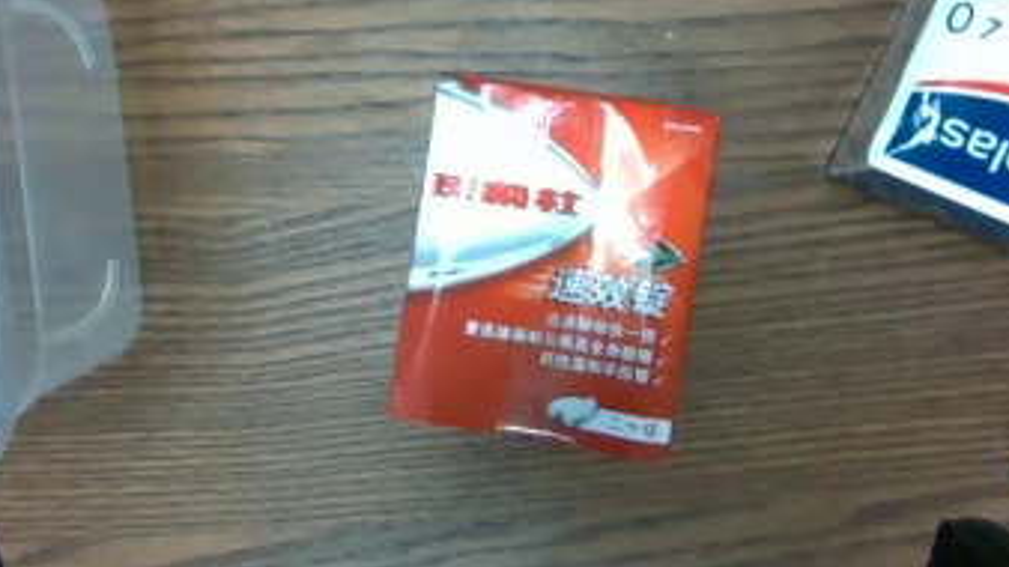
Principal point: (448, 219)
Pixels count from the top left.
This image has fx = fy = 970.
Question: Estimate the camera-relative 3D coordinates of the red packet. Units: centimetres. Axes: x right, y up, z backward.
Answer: (2.9, 1.1, -23.7)

